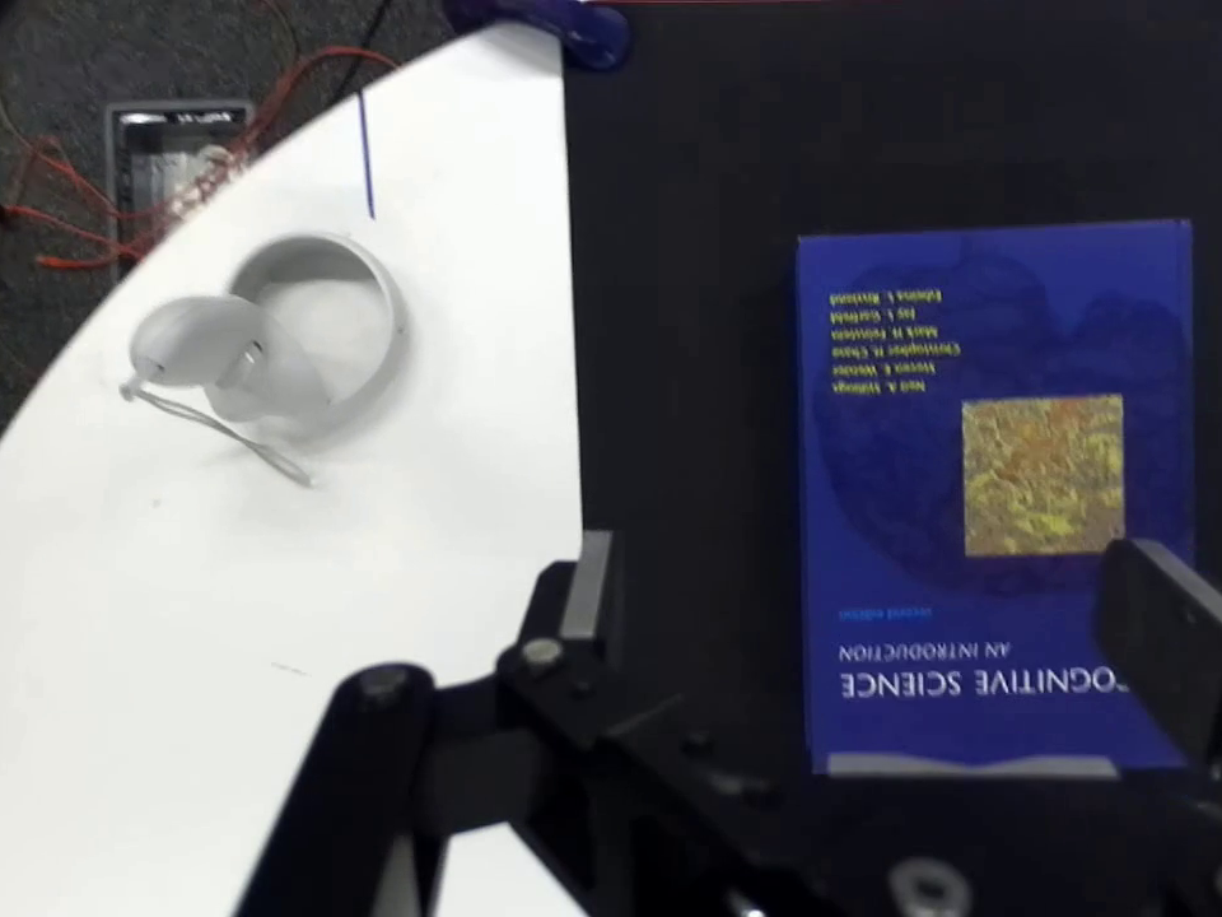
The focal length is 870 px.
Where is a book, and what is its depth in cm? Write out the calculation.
Pixel: (996, 339)
Opposite edges: (800, 501), (1192, 497)
Span in pixels = sqrt((1192 - 800)^2 + (501 - 497)^2) = 392 px
Real span ≈ 18.1 cm
Depth = focal length * real span / span in pixels = 870 * 18.1 / 392 = 40.2 cm
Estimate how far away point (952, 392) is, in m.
0.41
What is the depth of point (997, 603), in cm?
41.0
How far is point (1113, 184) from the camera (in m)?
0.44
